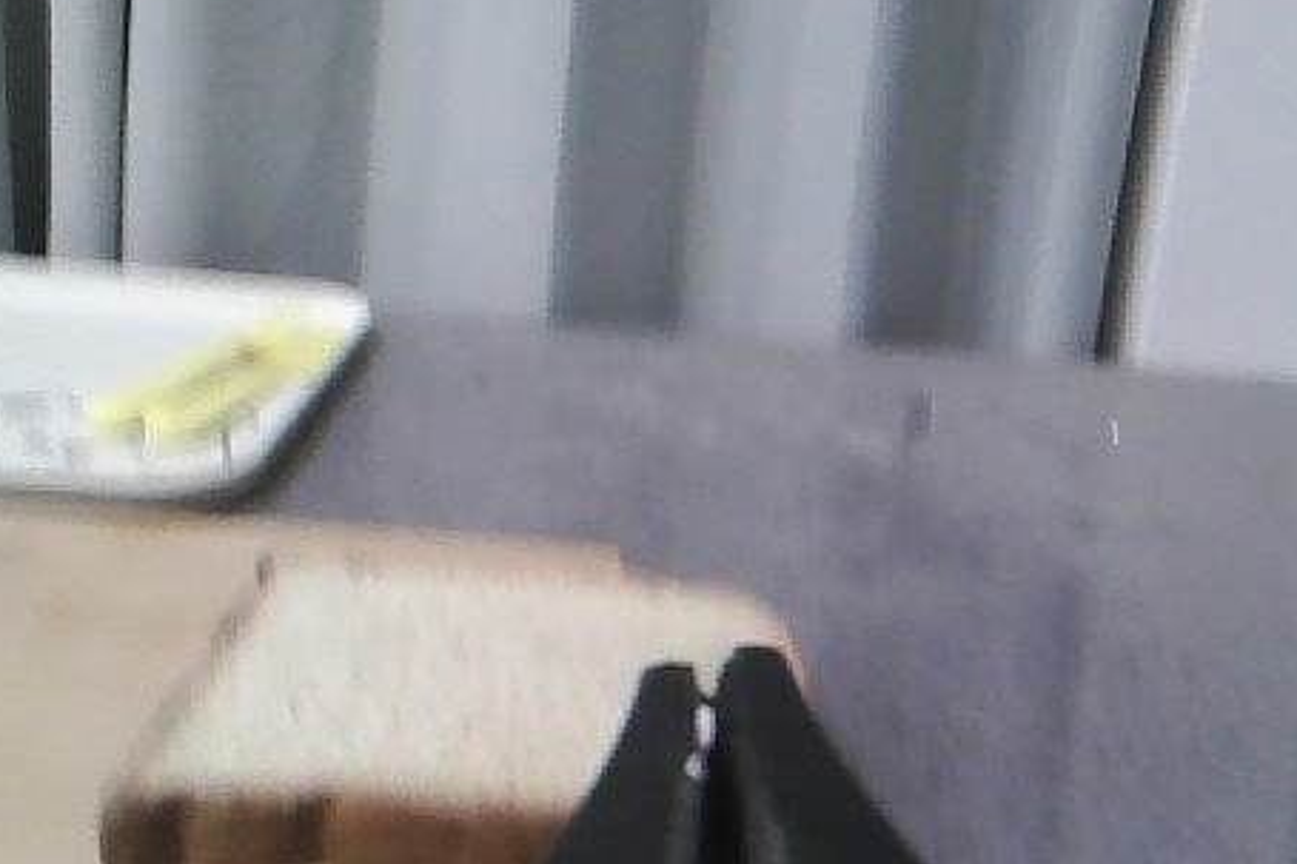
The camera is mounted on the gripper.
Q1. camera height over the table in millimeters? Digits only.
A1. 189

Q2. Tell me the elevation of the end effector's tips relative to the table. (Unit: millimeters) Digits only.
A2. 126

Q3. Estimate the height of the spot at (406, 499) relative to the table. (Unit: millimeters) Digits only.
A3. 0

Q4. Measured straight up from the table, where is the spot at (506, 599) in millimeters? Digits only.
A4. 36

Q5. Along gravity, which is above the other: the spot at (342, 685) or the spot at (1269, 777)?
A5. spot at (342, 685)

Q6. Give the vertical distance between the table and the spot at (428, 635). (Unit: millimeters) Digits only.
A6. 35

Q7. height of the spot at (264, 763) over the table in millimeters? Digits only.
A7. 35

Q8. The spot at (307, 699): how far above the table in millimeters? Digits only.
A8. 35

